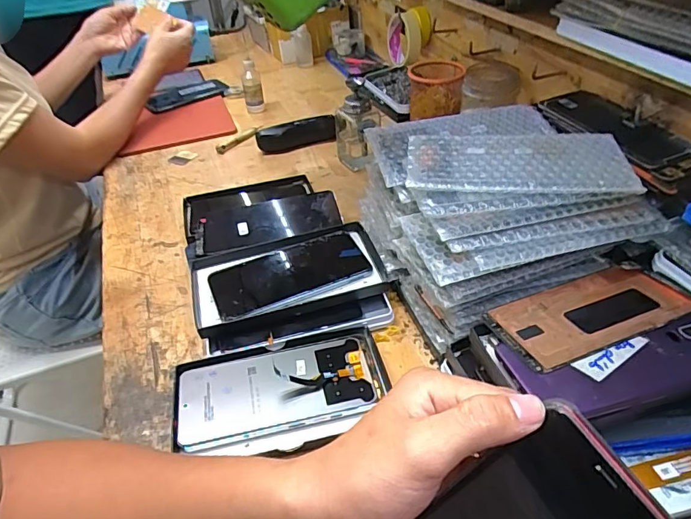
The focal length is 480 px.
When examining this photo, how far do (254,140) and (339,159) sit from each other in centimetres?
15.6

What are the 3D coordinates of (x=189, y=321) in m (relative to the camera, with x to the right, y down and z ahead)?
(-0.158, 0.062, 0.481)

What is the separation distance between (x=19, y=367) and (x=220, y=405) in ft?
1.980

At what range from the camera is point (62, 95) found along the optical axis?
889 mm

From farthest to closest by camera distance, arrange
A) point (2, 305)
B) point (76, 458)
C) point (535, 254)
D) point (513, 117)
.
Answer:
point (2, 305) → point (513, 117) → point (535, 254) → point (76, 458)

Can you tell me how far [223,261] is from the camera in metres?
0.511

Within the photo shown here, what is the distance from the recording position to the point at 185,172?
0.703 metres

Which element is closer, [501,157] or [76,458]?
[76,458]

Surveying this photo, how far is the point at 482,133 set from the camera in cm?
43.5

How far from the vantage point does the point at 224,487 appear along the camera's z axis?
10.02 inches

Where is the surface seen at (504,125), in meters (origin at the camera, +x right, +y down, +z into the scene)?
(0.149, -0.126, 0.447)

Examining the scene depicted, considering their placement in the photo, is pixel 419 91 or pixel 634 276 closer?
pixel 634 276

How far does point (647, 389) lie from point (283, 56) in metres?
0.946

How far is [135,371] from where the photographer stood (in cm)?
43.7

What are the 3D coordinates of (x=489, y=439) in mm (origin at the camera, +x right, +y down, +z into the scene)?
(64, 80, 212)

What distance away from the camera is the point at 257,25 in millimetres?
1034

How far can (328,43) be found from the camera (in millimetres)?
1039

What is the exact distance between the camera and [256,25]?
1.041m

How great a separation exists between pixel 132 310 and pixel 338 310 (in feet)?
0.708

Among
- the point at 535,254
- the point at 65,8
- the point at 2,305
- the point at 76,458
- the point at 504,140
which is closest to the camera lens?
the point at 76,458

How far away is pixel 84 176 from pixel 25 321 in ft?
0.844

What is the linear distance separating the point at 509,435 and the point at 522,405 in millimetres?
16

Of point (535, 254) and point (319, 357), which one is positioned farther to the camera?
point (319, 357)
